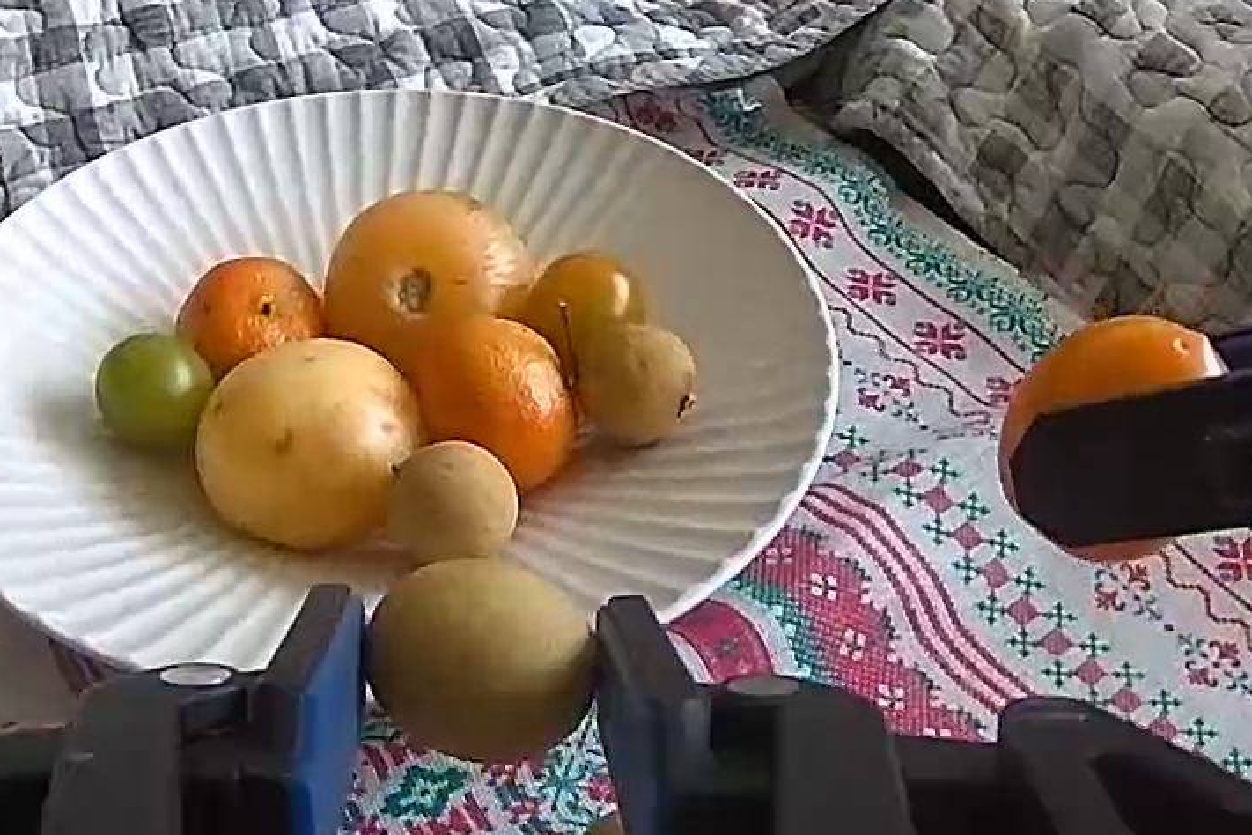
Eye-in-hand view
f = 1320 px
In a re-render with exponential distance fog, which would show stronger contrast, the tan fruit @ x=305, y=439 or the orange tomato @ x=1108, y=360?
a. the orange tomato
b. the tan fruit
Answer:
a. the orange tomato
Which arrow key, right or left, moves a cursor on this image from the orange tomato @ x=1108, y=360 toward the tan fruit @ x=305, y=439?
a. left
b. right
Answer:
a. left
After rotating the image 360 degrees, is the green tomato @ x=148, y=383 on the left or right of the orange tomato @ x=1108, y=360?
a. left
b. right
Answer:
a. left
